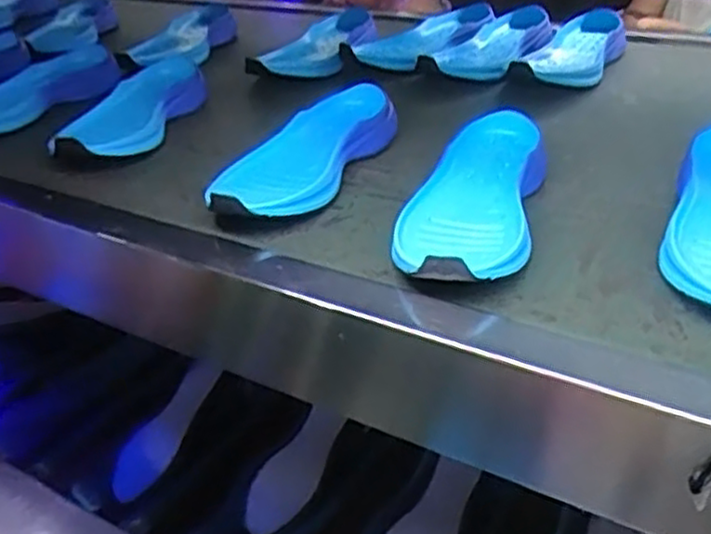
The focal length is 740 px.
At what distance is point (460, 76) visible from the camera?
35.33 inches

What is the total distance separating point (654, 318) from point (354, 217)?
25.9cm

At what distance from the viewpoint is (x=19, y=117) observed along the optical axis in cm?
87.9

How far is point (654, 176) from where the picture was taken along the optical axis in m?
0.63

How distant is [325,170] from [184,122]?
279 millimetres

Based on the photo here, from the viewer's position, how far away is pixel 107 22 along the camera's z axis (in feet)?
4.51

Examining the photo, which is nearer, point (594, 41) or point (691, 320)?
point (691, 320)

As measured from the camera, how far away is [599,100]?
0.83 m

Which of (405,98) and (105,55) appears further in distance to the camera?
(105,55)

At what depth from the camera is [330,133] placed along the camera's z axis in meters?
0.73

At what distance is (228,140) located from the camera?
84.8 cm

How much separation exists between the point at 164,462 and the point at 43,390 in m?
0.36

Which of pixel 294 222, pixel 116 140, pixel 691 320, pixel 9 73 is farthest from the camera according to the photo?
pixel 9 73

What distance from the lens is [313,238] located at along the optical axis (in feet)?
1.94

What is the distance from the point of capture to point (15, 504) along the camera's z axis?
0.95m

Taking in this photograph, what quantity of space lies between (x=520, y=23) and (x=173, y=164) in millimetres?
531

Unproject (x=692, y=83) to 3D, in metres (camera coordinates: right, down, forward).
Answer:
(0.397, -0.216, 0.856)

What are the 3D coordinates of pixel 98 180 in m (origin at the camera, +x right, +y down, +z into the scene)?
(-0.253, -0.086, 0.741)

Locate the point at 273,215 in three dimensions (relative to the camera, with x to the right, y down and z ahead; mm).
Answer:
(-65, -41, 591)

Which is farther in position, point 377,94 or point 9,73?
point 9,73

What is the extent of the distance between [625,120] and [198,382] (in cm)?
69.7

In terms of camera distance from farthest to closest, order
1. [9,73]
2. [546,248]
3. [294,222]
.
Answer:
[9,73], [294,222], [546,248]

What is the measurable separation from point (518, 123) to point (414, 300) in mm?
238
